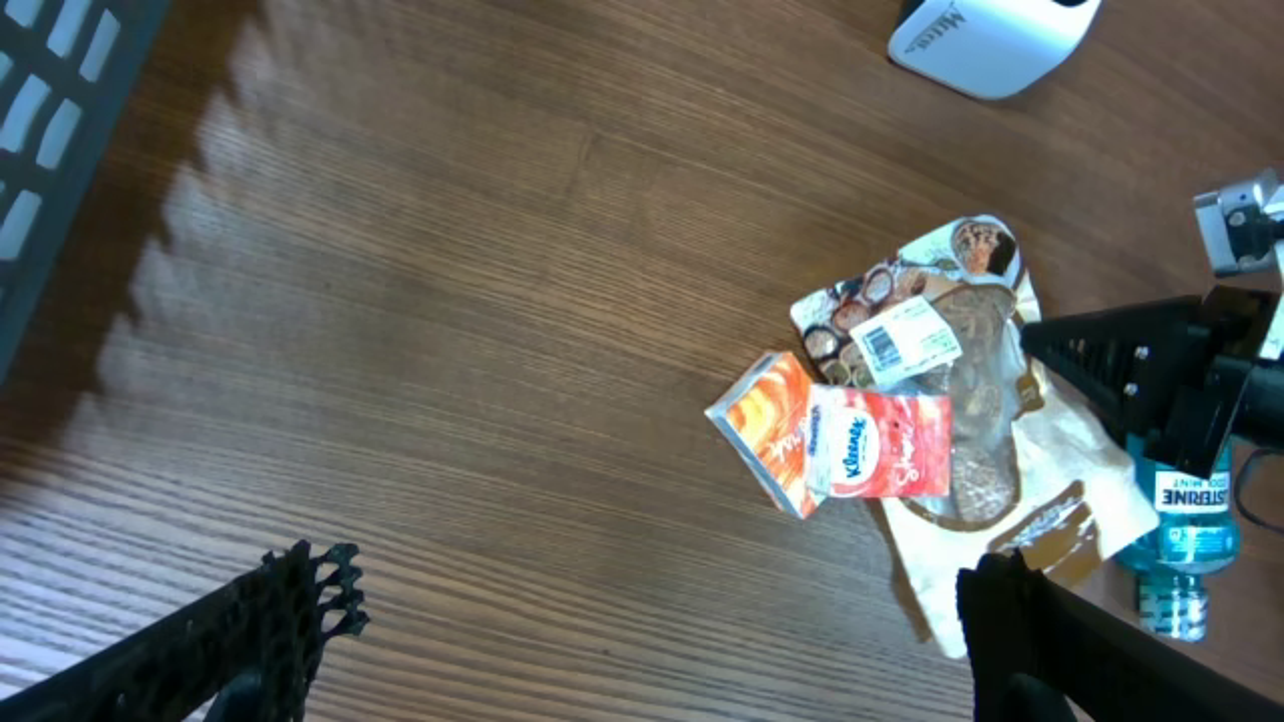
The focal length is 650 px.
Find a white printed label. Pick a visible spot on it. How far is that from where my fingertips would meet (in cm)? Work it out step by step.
Where the fingertips would meet: pixel (636, 592), depth ≈ 9.5 cm
White printed label: pixel (907, 343), depth ≈ 35.1 cm
Ahead = object depth - fingertip depth = 35.1 - 9.5 = 25.6 cm
Right of the fingertips ≈ 14.4 cm
Down from the fingertips ≈ -4.4 cm
Distance = √(ahead² + right² + down²) = √(25.6² + 14.4² + (-4.4)²) = 29.7 cm
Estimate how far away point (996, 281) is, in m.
0.369
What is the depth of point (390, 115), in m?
0.314
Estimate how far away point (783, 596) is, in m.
0.359
